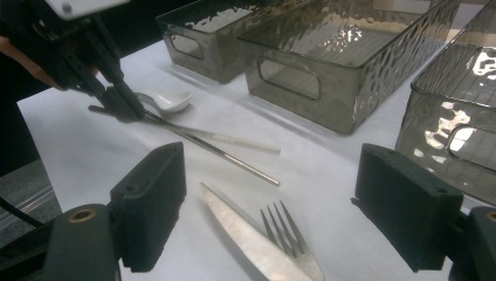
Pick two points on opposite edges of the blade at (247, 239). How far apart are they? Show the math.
Physical span ≈ 1.6 cm
Edges: (240, 247), (256, 231)
Apparent span = √((256 - 240)² + (247 - 231)²) = 23 px
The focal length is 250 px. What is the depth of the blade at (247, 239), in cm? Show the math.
Distance = focal length × physical span / apparent span = 250 × 1.6 / 23 = 17.4 cm
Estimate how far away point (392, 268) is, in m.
0.164
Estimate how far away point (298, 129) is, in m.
0.275
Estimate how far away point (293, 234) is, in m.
0.194
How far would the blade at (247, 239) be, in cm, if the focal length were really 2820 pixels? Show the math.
Distance = focal length × physical span / apparent span = 2820 × 1.6 / 23 = 196.2 cm
